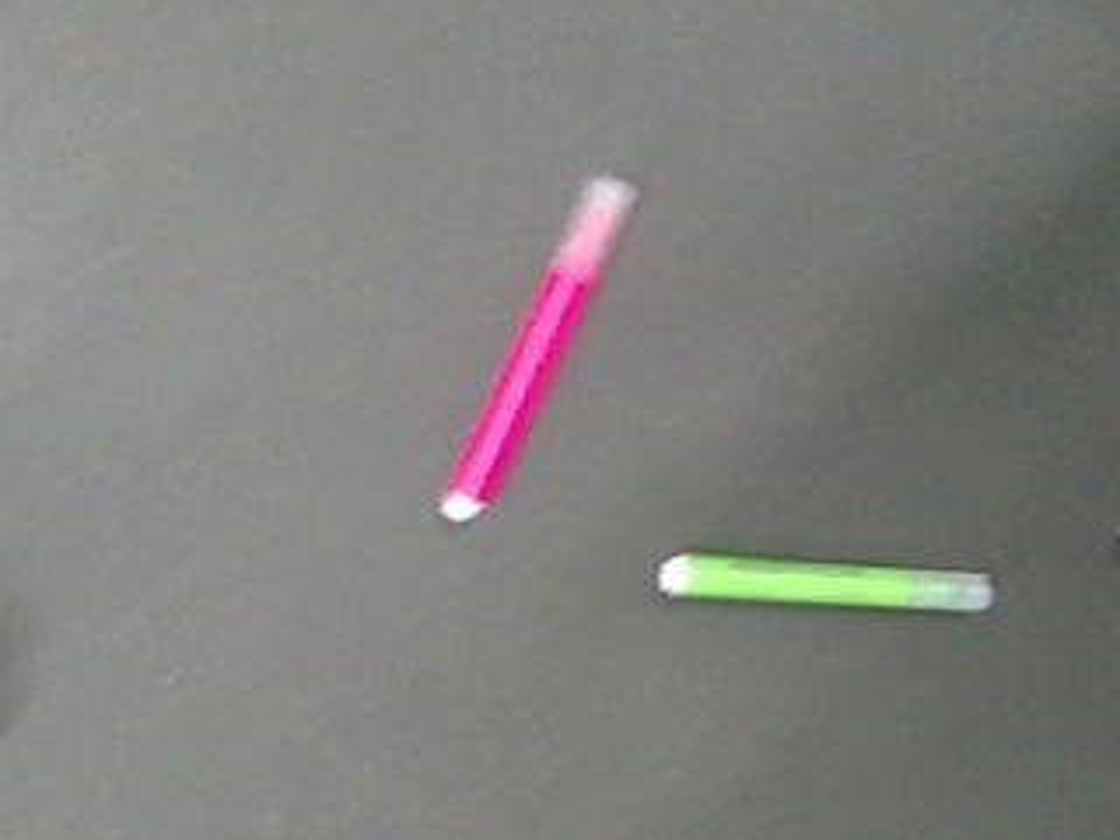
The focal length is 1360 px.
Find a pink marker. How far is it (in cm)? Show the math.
Location: (603, 204)
Edges: (457, 519), (616, 180)
Span in the image = sqrt((616 - 457)^2 + (519 - 180)^2) = 374 px
Real span ≈ 13.7 cm
Distance from the camera = focal length * real span / span in the image = 1360 * 13.7 / 374 = 49.8 cm
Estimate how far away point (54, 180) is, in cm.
46.4
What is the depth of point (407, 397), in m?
0.50
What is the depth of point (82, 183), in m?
0.47
